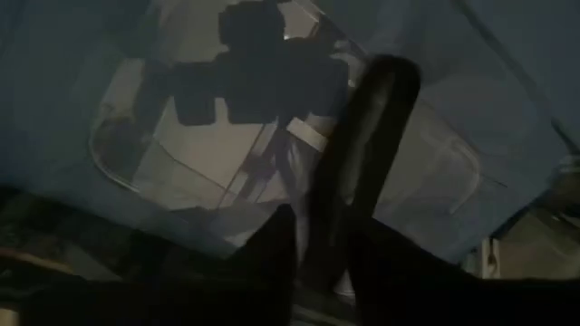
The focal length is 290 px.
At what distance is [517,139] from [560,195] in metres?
0.068

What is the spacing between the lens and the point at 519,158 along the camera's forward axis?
0.657ft

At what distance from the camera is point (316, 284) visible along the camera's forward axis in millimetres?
212

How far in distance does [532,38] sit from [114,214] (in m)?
0.270

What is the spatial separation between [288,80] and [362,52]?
43 millimetres

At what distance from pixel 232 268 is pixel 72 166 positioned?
15.8 centimetres

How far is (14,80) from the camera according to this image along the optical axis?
0.146 metres

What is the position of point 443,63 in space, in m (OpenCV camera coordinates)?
(0.087, -0.058, 0.167)

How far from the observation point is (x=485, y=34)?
6.40 inches

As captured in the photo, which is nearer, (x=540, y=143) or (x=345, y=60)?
(x=345, y=60)

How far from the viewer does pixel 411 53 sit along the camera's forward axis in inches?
6.40

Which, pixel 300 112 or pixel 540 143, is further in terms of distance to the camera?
pixel 540 143

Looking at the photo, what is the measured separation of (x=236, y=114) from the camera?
16.5 cm

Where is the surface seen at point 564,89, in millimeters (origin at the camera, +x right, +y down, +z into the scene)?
(171, -48, 182)

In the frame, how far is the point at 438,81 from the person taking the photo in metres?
0.171

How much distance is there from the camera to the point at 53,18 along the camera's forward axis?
0.137 m
